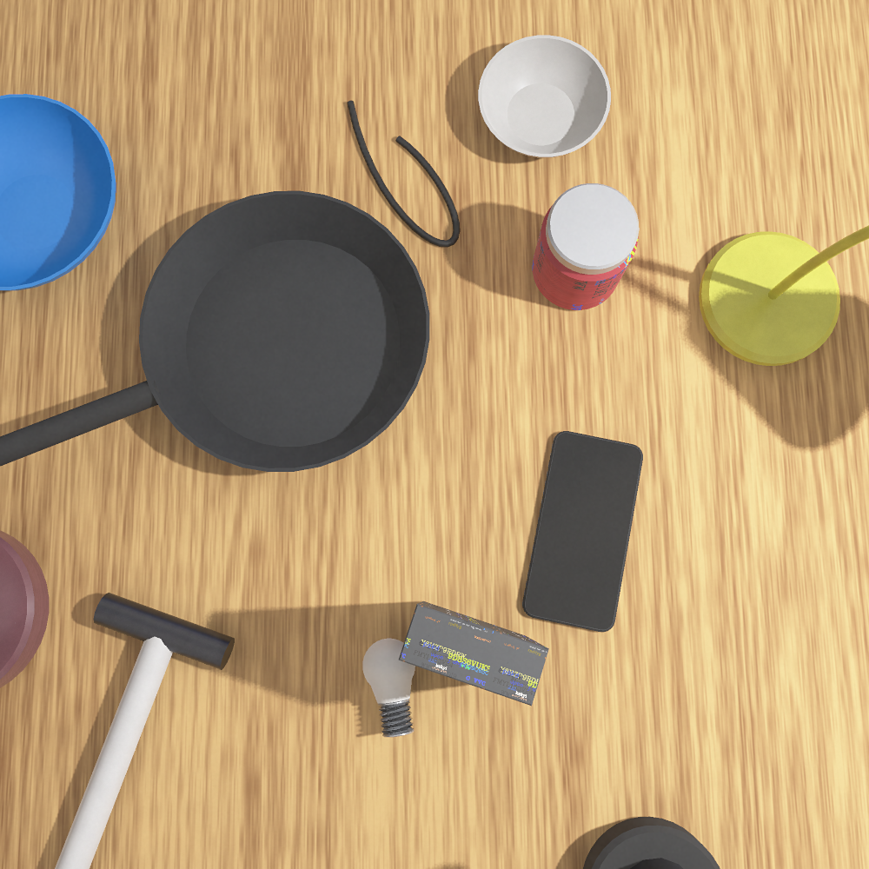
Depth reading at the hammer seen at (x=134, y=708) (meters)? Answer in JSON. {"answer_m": 0.713}
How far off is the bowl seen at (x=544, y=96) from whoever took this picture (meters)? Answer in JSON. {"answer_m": 0.820}
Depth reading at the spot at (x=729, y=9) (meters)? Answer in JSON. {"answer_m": 0.837}
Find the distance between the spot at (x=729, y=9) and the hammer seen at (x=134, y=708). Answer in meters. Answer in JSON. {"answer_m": 0.803}
